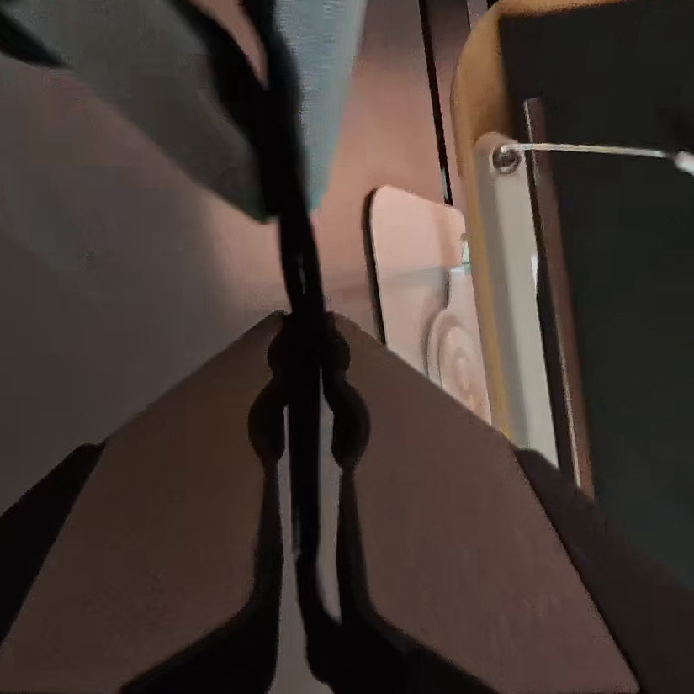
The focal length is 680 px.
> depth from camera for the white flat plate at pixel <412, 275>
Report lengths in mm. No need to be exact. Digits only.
412
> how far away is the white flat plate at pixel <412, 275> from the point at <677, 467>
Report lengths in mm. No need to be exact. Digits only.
180
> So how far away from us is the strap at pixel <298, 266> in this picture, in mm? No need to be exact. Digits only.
131
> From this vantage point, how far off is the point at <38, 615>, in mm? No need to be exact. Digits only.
68
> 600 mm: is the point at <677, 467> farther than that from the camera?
No.
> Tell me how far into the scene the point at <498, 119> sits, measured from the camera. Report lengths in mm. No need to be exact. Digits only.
299
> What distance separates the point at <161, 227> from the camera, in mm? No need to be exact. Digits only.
235
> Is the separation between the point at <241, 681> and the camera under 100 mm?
Yes.
